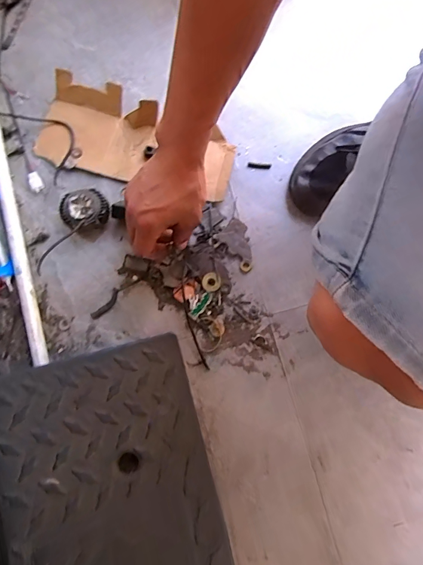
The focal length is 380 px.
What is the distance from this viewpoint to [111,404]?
1.591ft

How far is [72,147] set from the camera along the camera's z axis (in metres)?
0.583

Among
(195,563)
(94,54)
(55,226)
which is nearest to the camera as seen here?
(195,563)

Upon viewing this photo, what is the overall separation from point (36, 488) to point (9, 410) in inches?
3.79

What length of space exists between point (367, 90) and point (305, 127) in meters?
0.108

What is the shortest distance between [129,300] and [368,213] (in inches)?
15.22

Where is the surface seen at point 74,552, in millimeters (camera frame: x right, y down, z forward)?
(-158, 312, 435)

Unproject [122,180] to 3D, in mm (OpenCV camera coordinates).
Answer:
(-137, -157, 580)

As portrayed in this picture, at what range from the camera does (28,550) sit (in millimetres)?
422

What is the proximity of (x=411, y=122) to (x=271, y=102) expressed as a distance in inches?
15.24

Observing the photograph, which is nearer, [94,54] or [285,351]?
[285,351]

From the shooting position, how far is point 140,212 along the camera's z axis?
1.443 ft

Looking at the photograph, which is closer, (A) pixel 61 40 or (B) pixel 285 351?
(B) pixel 285 351

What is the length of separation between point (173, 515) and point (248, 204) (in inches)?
17.10

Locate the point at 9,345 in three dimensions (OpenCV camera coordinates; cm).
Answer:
(-28.7, 8.9, 53.4)

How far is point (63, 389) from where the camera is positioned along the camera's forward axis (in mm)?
472

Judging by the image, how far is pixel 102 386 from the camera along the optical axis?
48.7 centimetres

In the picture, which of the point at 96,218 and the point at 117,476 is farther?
the point at 96,218

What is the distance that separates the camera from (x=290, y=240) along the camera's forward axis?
56.7 cm

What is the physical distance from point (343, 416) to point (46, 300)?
17.70 inches

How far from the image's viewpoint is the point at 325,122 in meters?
0.597

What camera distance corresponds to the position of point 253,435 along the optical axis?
1.691 feet

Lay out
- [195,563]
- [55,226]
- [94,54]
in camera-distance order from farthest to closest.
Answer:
[94,54]
[55,226]
[195,563]
